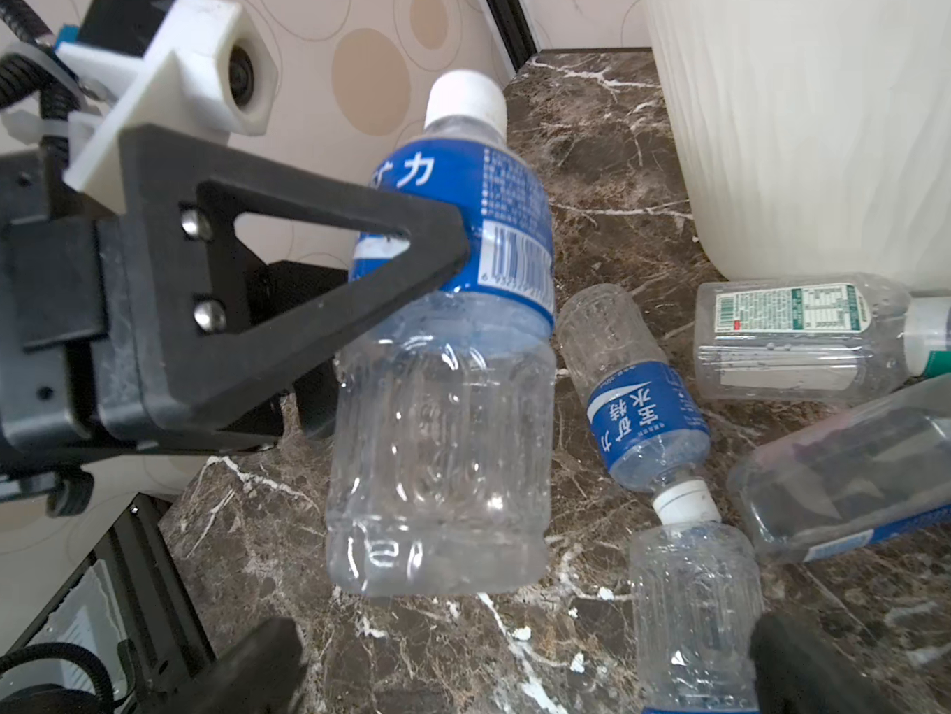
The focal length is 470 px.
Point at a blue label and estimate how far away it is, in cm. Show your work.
Pixel: (464, 173)
Opposite edges: (428, 140), (543, 314)
Apparent size = sqrt((543 - 428)**2 + (314 - 140)**2) = 209 px
Real size ~ 6.0 cm
Distance from the camera = focal length * real size / apparent size = 470 * 6.0 / 209 = 13.5 cm
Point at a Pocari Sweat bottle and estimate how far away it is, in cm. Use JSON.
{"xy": [692, 558], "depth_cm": 22.3}
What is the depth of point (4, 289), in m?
0.099
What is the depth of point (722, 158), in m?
0.253
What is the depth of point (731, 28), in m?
0.191
